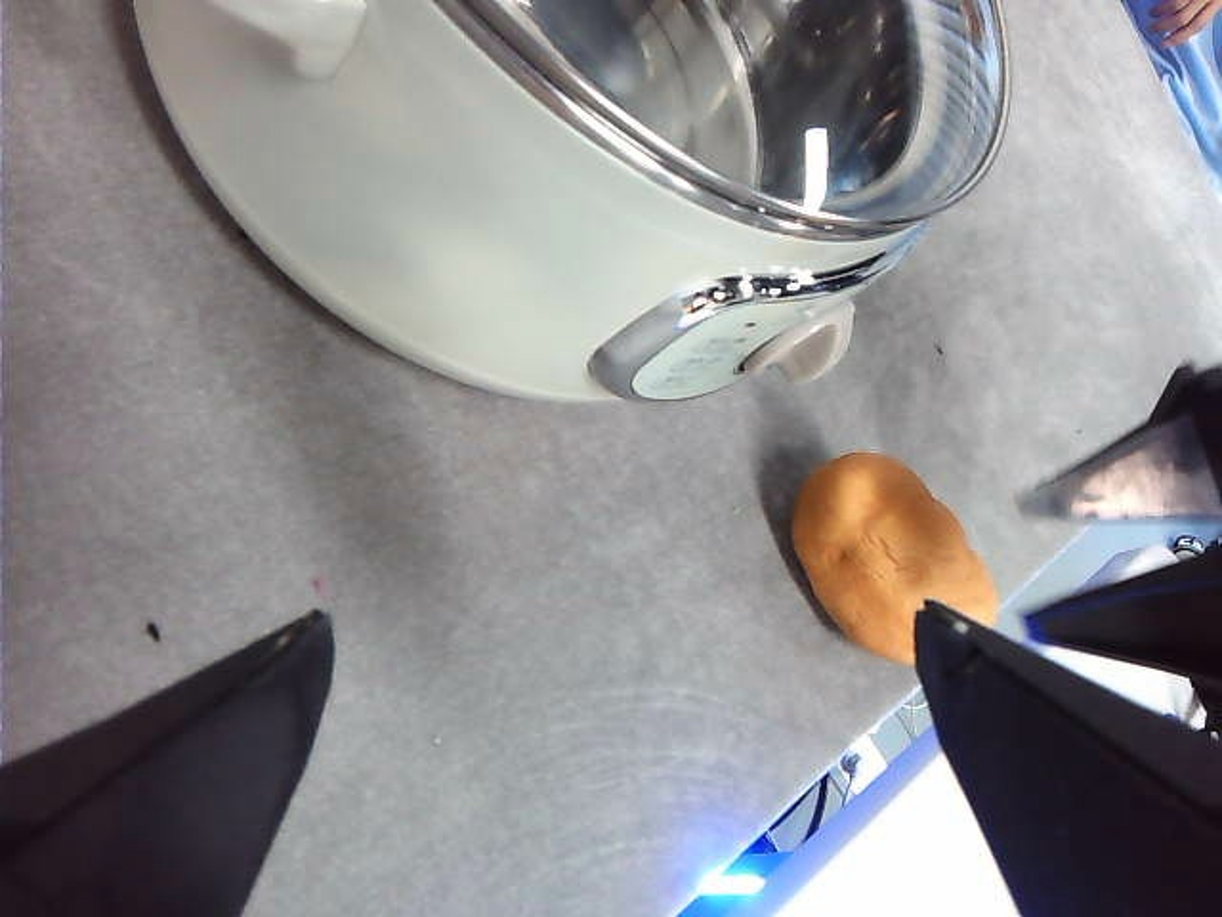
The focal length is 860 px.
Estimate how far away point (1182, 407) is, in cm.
24.5
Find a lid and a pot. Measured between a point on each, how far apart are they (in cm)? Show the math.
Lid: at (802, 98), depth: about 33.5 cm
Pot: at (480, 230), depth: about 20.5 cm
Difference across the image: about 13.3 cm
Depth difference = 33.5 - 20.5 = 13.0 cm
Total distance = sqrt(difference across the image^2 + depth difference^2) = sqrt(13.3^2 + 13.0^2) = 18.6 cm
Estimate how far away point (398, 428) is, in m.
0.282
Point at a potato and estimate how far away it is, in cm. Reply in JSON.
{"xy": [892, 554], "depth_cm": 33.6}
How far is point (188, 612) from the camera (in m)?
0.234
